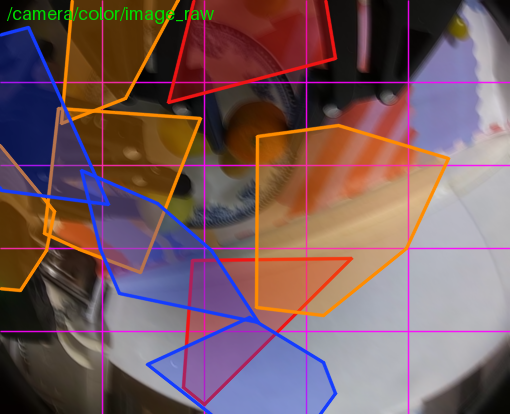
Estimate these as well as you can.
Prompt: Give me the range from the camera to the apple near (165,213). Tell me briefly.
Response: The camera is 5.2 in from the apple near (165,213).

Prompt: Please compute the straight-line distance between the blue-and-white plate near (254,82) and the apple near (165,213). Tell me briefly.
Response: Best guess: 4.6 in.

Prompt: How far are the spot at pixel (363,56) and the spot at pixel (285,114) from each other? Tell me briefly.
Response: roughly 3.5 in

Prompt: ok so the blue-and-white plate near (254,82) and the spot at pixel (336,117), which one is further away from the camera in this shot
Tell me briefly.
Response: The spot at pixel (336,117) is farther.

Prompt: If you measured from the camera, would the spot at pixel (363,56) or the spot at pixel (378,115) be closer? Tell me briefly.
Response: It looks like the spot at pixel (363,56) is nearer.

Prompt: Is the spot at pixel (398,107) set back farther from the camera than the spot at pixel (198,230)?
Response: nope

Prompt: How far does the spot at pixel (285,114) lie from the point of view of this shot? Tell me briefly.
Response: Roughly 5.6 in from the viewpoint.

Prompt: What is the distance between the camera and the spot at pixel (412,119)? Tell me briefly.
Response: 5.6 in, roughly.

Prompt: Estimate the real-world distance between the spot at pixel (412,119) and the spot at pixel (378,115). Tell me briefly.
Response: Looks like 1.9 in.

